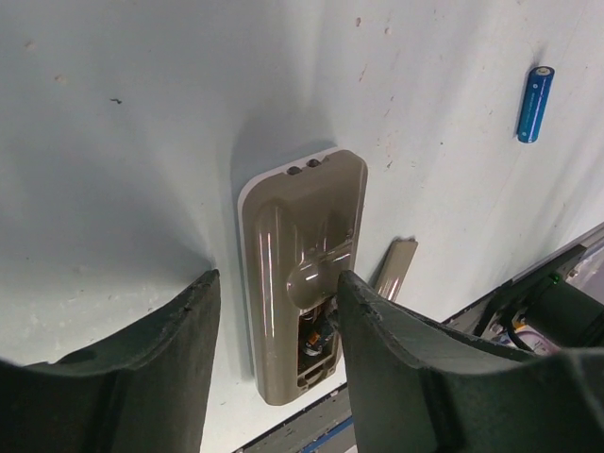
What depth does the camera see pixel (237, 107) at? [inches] The range from the camera to pixel (237, 107) is 4.6 inches.
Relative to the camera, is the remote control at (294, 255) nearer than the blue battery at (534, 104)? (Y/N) Y
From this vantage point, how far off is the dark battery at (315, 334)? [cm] The dark battery at (315, 334) sits 17.7 centimeters from the camera.
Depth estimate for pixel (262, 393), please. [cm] The range from the camera to pixel (262, 393) is 19.2 centimeters.
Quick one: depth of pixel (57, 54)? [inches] Pixel (57, 54) sits 3.3 inches from the camera.
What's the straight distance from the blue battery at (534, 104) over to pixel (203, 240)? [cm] A string stretched from the blue battery at (534, 104) to pixel (203, 240) would measure 19.0 centimeters.
